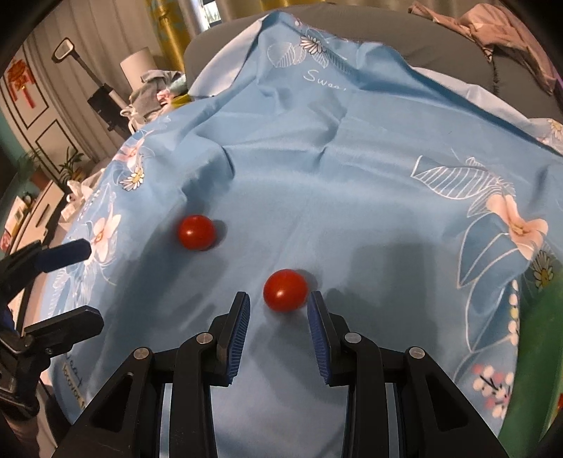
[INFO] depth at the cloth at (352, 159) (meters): 0.171
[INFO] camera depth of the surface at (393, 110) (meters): 0.253
